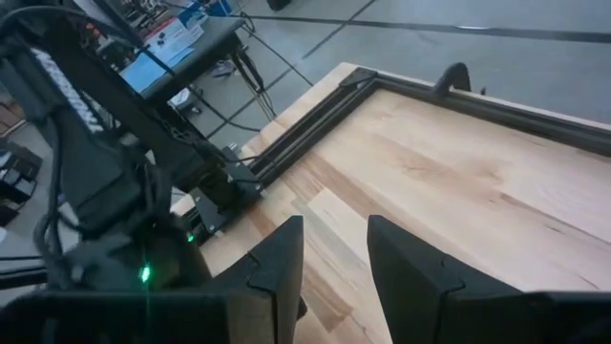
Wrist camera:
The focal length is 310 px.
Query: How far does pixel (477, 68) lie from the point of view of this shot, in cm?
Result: 184.3 centimetres.
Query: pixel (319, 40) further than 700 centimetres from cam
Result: No.
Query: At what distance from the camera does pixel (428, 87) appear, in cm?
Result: 52.9 centimetres.
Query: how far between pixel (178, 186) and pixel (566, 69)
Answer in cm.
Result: 192.0 centimetres.
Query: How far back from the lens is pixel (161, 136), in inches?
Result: 17.2 inches.
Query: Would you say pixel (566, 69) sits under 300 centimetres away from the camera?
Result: Yes.
